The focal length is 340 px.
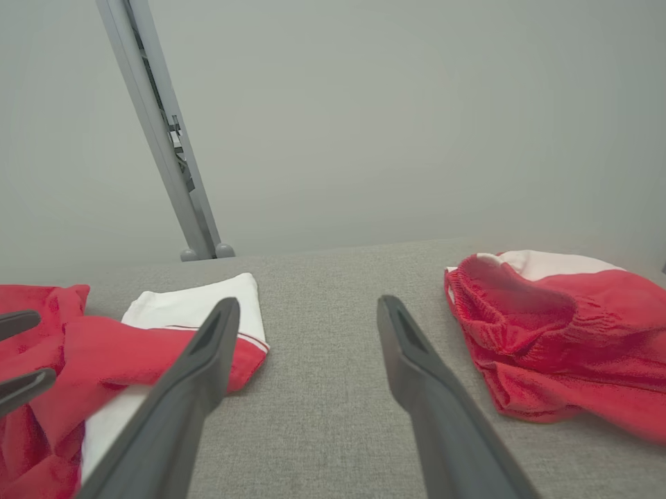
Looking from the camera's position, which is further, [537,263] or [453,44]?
[453,44]

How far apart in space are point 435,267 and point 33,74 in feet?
2.312

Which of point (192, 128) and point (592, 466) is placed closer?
point (592, 466)

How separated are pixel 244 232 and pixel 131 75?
1.118 feet

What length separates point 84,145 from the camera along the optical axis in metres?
0.588

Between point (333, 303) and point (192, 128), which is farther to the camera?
point (192, 128)

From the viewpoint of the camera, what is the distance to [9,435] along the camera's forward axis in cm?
17.8

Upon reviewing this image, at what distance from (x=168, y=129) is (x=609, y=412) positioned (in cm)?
67.5

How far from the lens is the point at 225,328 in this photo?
88mm

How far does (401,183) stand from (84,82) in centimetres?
57.9

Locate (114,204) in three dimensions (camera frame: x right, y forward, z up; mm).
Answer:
(-438, 650, 91)

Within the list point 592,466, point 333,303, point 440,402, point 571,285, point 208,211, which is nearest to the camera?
point 440,402

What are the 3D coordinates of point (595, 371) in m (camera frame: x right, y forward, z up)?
(0.150, 0.205, -0.070)

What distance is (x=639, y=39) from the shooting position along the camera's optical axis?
535 mm

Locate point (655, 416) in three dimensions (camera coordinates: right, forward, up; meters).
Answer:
(0.164, 0.180, -0.085)

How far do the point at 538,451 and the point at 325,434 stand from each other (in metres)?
0.112

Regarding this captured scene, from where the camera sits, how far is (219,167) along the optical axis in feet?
2.073

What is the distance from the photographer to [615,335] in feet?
0.607

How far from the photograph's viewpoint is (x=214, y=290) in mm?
326

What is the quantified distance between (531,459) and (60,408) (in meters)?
0.255

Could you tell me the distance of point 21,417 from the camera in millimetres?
182

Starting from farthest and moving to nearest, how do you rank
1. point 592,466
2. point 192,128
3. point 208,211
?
point 208,211, point 192,128, point 592,466

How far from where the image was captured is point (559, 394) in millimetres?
185
